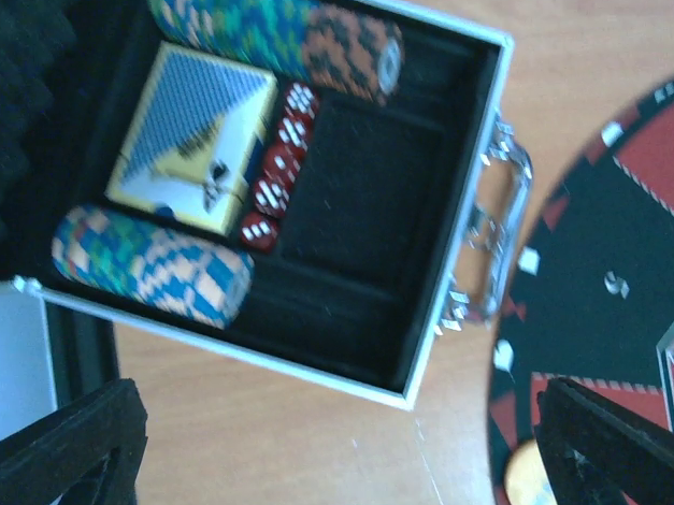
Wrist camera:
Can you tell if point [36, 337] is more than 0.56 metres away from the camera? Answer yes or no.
No
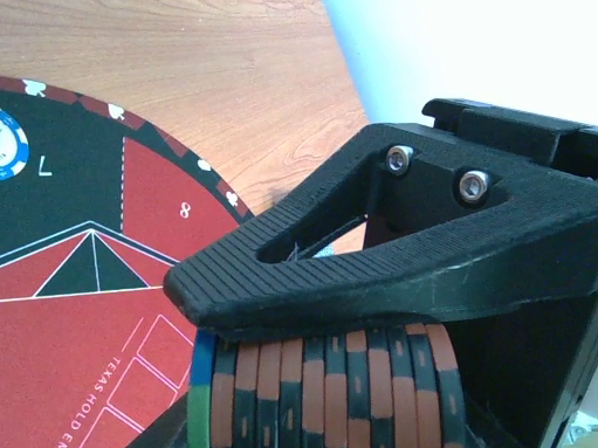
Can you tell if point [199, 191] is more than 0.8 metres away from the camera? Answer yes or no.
No
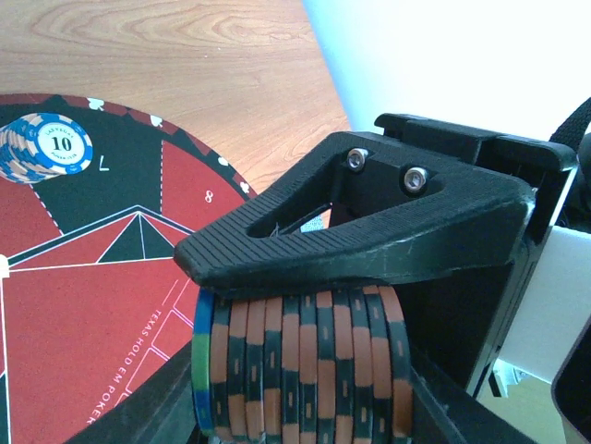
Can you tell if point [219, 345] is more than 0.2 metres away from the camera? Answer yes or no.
No
